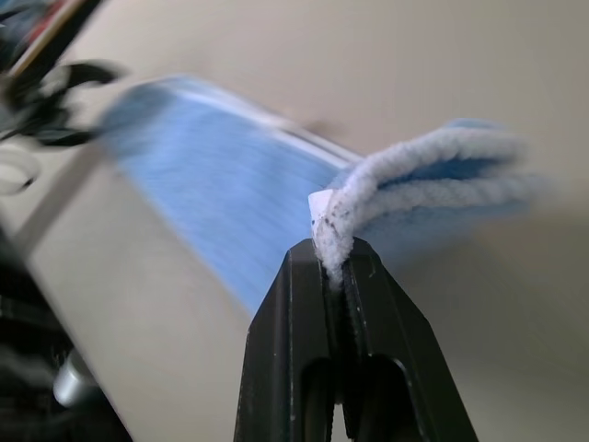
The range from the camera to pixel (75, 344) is 12.1 inches.
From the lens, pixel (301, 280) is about 2.7 inches away.
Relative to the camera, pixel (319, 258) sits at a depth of 2.9 inches.
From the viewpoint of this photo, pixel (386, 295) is 2.6 inches away.
